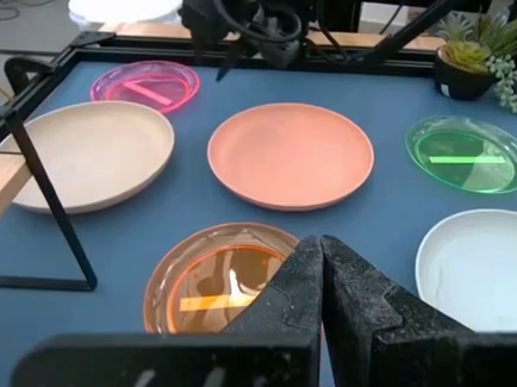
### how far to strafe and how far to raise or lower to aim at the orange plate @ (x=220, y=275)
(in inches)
That's 2.9 inches to the left and 5.5 inches down.

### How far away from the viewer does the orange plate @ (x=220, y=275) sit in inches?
14.0 inches, roughly.

